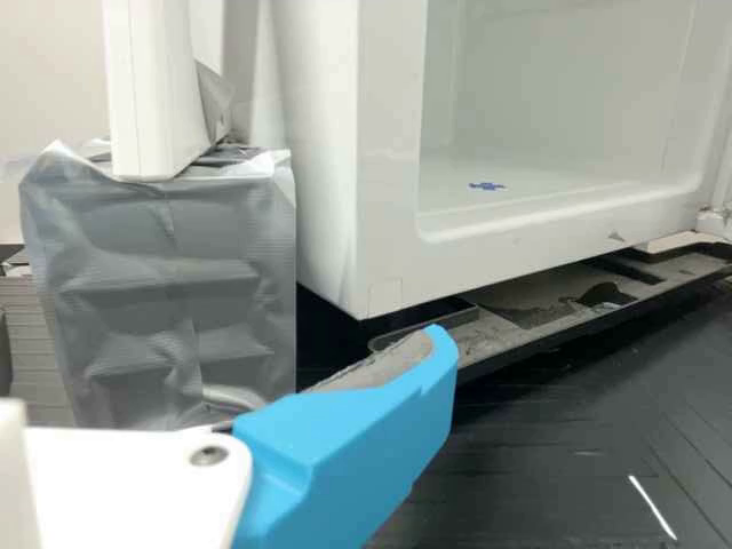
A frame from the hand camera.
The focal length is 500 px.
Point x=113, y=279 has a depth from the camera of 19 cm.
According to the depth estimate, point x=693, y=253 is 38 cm from the camera.
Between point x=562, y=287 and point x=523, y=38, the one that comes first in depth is point x=562, y=287.
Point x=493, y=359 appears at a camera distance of 22 cm.
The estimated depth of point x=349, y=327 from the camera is 31 cm.
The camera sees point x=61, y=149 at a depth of 17 cm.
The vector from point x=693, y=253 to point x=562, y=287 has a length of 14 cm.
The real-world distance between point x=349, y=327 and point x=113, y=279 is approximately 15 cm.
